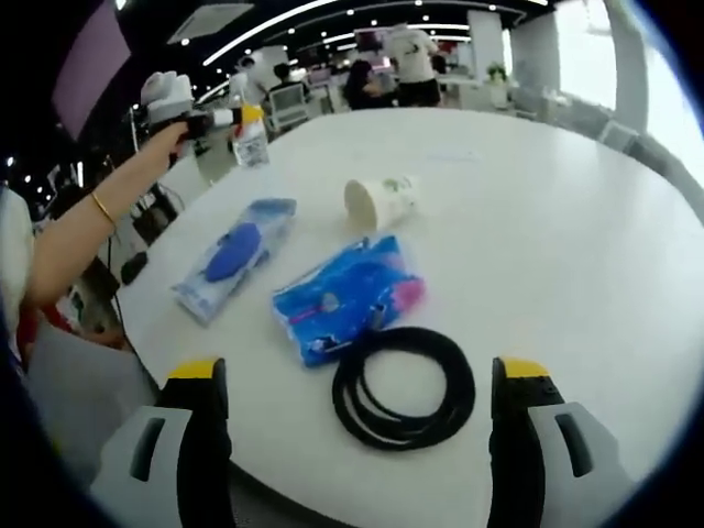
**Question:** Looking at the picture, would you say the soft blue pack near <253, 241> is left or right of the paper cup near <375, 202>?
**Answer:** left

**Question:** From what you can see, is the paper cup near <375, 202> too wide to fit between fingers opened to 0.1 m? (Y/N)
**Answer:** N

